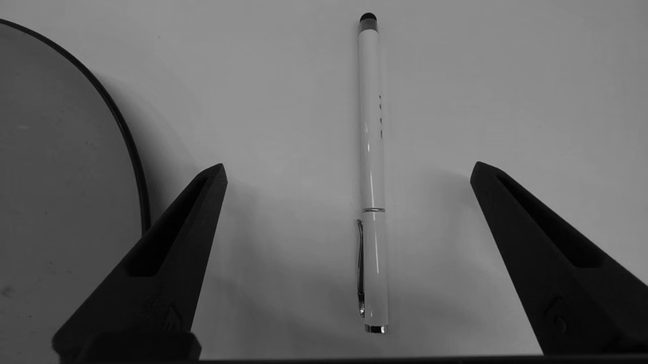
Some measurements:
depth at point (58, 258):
13.4 cm.
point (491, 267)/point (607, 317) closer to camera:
Point (607, 317).
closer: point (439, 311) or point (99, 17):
Point (439, 311).
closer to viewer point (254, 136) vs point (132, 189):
Point (132, 189).
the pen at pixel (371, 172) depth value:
14.4 cm.
